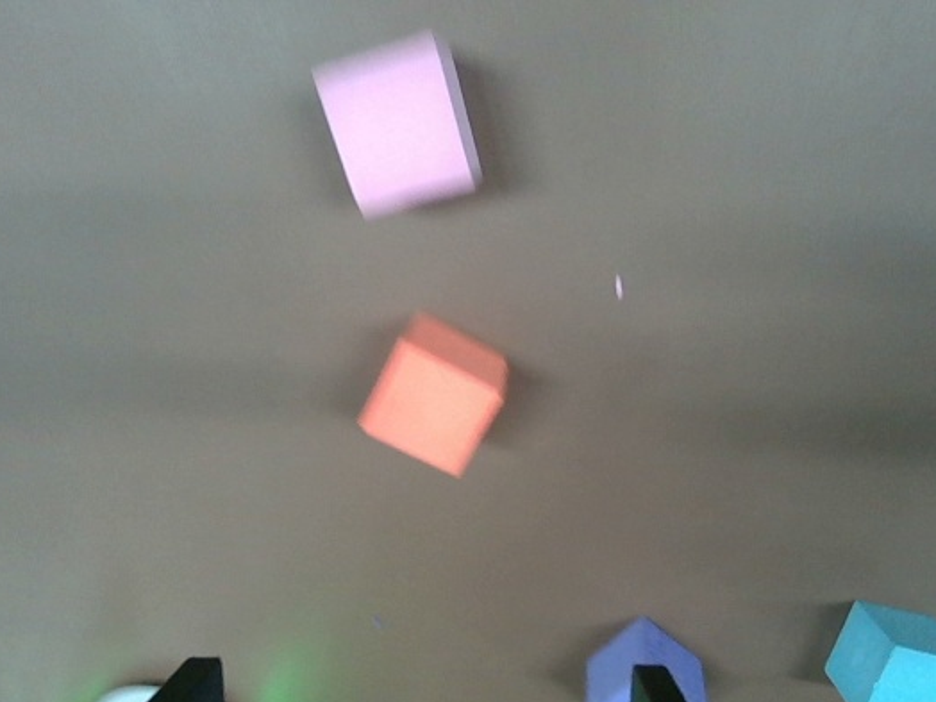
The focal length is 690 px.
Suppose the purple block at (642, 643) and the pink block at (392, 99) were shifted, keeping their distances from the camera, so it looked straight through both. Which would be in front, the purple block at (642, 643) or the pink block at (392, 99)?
The pink block
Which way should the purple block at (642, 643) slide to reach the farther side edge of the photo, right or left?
Left
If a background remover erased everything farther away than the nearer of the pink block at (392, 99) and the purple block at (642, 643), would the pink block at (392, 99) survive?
Yes
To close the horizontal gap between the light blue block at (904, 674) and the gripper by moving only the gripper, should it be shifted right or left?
Right
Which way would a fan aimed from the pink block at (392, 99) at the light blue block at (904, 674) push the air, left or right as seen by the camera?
Right
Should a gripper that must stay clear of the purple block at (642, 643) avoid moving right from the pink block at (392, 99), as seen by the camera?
Yes
